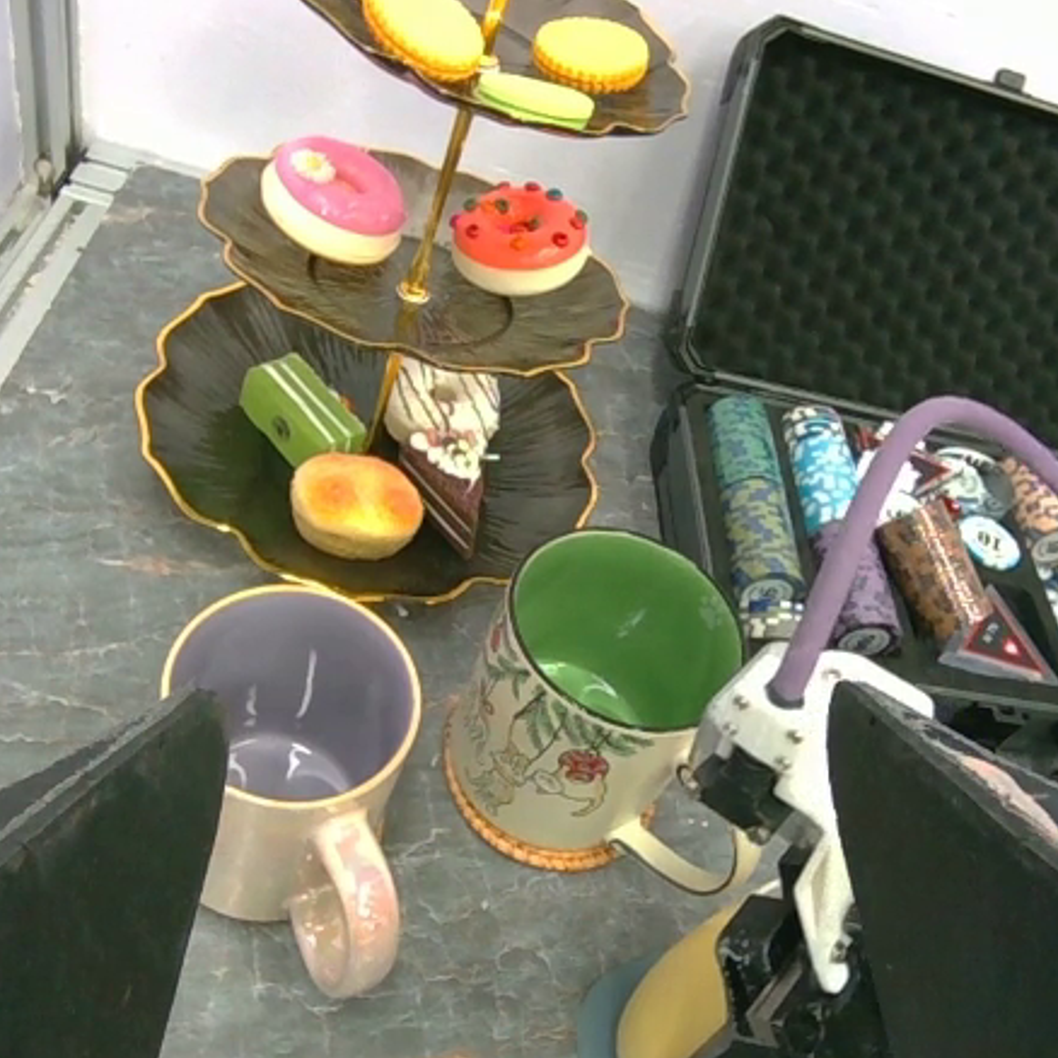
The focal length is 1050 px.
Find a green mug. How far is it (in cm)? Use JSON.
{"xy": [607, 660], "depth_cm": 50.6}
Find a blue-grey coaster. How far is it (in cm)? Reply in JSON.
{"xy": [600, 1025], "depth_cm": 43.5}
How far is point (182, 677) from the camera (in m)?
0.351
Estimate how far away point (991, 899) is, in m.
0.096
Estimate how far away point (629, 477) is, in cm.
64.7
